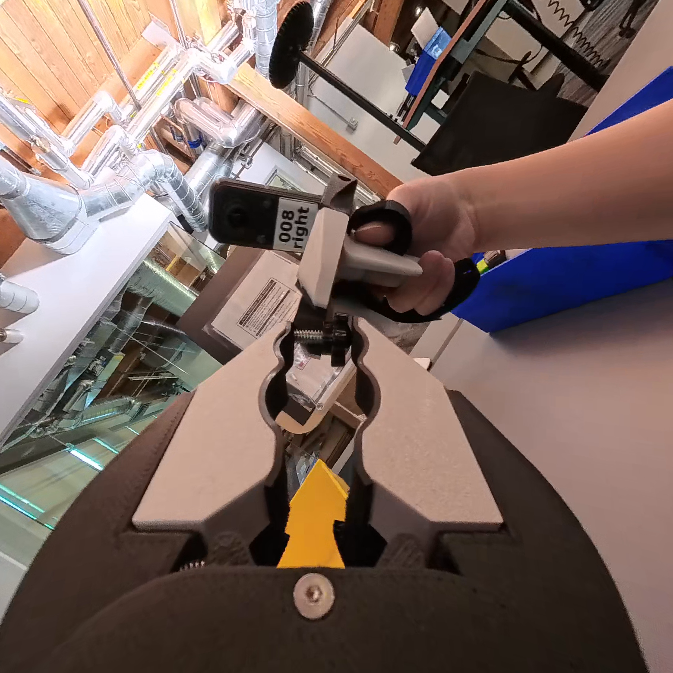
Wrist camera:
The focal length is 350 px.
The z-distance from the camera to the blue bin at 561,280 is 15.7 inches.
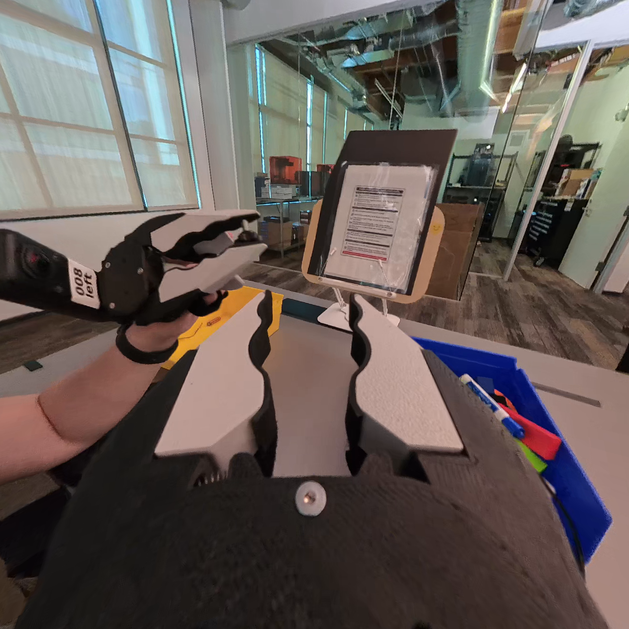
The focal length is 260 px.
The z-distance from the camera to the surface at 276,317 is 27.7 inches.
